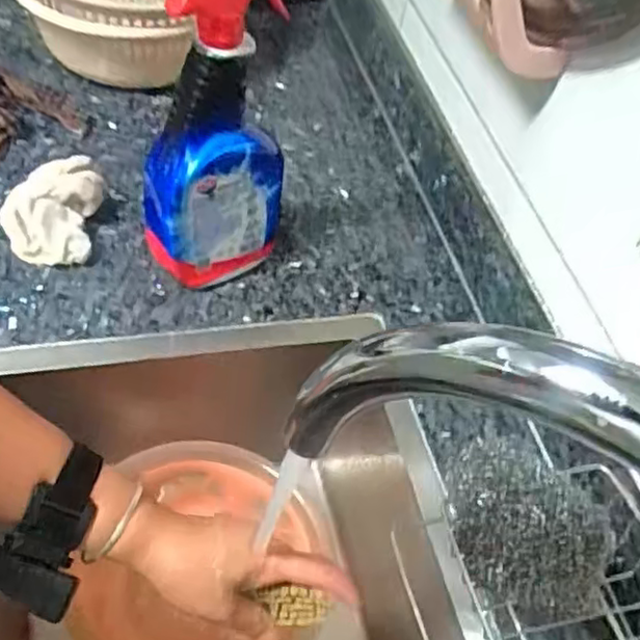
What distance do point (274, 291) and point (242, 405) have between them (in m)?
0.117

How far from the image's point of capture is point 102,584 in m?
0.522

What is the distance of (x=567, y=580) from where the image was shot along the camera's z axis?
0.388 meters

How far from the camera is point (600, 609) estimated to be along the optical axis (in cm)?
39.9

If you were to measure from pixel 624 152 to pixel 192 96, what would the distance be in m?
0.499

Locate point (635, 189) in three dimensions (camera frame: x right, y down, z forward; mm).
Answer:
(256, -100, 624)

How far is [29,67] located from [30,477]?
70.7 cm

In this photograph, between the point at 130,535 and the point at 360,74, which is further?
the point at 360,74

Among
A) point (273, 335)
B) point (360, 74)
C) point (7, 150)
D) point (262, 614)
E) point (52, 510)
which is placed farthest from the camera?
point (360, 74)

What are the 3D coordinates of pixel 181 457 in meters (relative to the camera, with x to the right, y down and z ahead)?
(-0.143, 0.143, 0.681)

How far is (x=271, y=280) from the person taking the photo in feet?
2.282

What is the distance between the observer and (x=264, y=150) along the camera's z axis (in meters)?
0.614

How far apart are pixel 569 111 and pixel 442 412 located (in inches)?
10.40

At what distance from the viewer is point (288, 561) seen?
0.411m

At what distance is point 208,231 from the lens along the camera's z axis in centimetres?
62.9

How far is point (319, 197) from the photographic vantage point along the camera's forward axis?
788mm

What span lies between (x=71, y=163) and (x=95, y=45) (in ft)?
0.724

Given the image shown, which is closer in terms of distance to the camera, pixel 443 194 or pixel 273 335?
pixel 273 335

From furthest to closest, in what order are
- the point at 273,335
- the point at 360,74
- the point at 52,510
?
1. the point at 360,74
2. the point at 273,335
3. the point at 52,510

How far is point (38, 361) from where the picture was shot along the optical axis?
596 millimetres

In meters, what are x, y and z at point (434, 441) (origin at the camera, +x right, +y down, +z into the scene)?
(0.097, 0.108, 0.597)

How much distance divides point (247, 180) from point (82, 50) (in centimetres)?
39.5

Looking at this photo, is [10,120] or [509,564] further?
[10,120]
